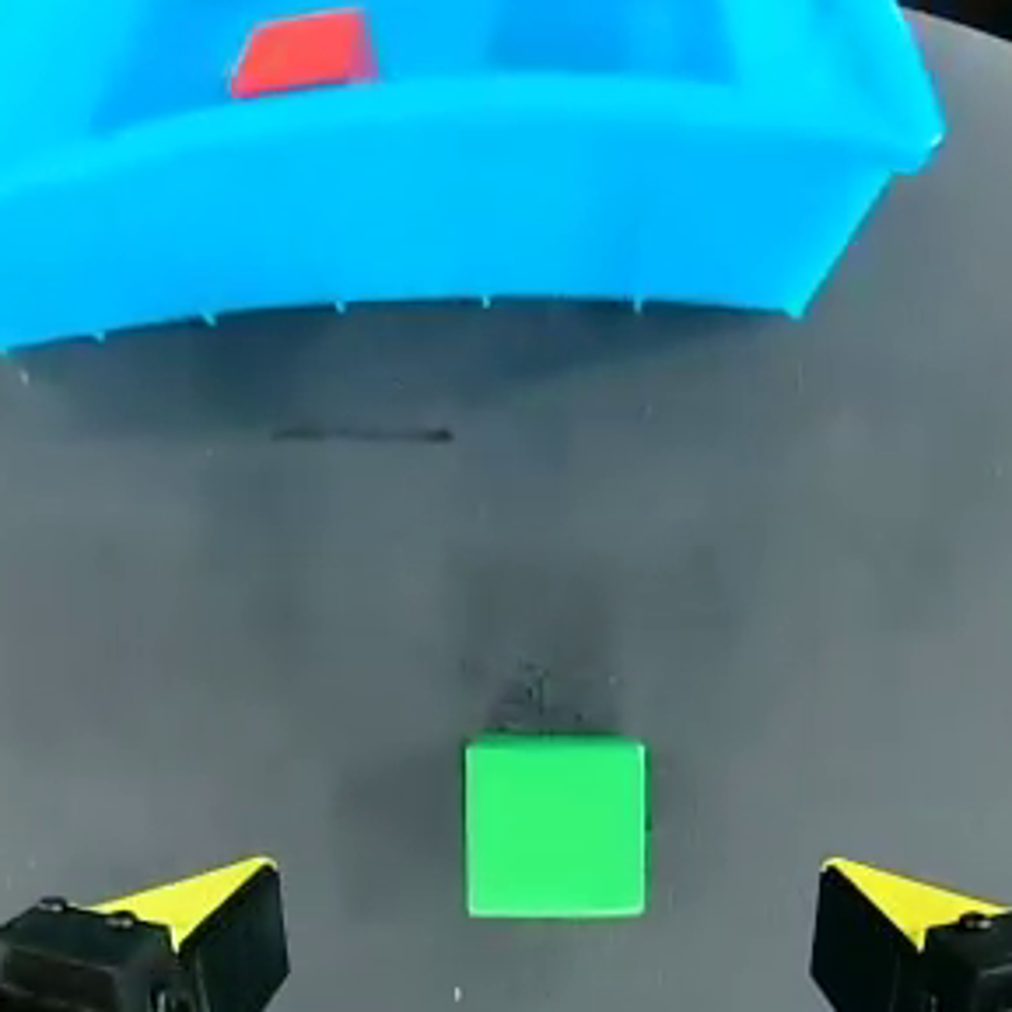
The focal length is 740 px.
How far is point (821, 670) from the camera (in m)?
0.149
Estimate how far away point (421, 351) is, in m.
0.154
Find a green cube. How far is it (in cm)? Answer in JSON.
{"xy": [558, 831], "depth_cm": 11.6}
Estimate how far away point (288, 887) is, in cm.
13.9
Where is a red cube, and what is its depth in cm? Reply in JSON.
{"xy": [302, 50], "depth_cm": 13.0}
